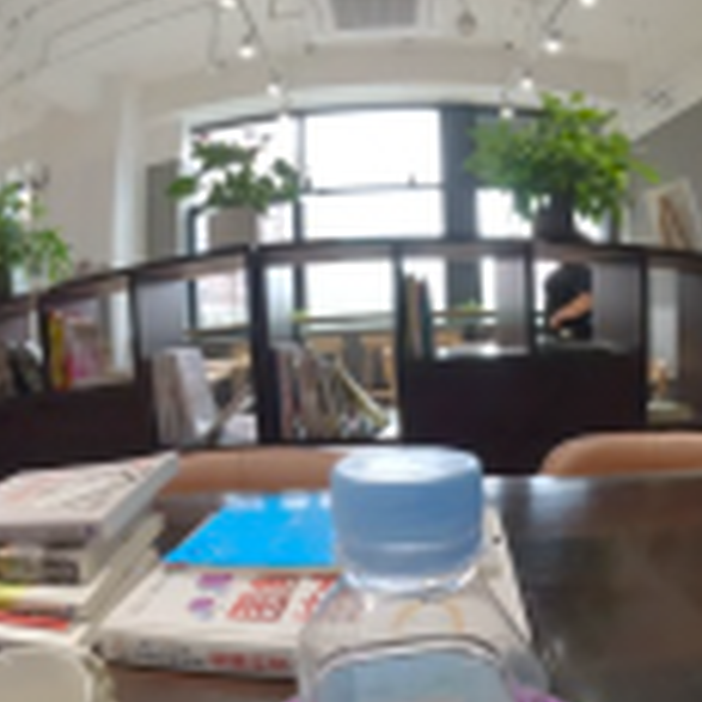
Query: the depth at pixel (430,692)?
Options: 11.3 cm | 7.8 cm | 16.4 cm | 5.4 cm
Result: 7.8 cm
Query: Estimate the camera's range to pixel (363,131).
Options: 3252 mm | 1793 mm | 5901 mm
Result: 5901 mm
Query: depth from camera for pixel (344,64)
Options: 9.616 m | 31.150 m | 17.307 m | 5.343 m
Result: 5.343 m
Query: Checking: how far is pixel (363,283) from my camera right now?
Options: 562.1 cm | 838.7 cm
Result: 562.1 cm
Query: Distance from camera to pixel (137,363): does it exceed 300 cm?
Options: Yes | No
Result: No
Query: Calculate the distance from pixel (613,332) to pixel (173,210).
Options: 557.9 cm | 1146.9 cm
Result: 557.9 cm
